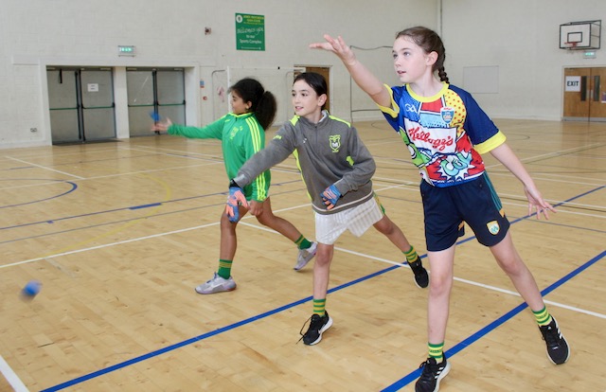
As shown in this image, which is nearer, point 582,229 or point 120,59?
point 582,229

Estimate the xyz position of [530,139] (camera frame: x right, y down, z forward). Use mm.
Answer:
(6377, -1578, 15906)

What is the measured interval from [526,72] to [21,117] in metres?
19.4

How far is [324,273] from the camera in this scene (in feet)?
11.3

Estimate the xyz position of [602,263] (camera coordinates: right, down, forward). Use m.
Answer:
(2.51, 0.57, 4.77)

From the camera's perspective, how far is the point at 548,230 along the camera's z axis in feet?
19.5

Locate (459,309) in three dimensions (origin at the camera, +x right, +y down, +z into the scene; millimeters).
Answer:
(1069, 772, 3875)

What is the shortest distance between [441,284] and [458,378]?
1.81 ft

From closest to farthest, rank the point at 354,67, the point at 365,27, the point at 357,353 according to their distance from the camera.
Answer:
the point at 354,67
the point at 357,353
the point at 365,27

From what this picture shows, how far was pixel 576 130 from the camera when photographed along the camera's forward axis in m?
19.0

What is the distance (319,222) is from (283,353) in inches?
31.1

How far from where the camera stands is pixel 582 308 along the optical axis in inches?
150

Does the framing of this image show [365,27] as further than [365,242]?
Yes

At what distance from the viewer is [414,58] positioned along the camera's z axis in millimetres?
2613

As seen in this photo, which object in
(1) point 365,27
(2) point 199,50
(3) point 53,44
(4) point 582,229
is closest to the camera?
(4) point 582,229

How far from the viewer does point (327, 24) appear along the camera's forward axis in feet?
75.1

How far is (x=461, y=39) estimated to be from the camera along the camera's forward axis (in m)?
26.1

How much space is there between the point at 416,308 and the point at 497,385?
111cm

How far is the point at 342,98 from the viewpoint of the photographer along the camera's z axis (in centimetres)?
2414

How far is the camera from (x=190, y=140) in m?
17.8

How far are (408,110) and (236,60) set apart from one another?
18.5 metres

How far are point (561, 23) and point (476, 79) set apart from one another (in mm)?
4332

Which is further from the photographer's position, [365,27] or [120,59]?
[365,27]
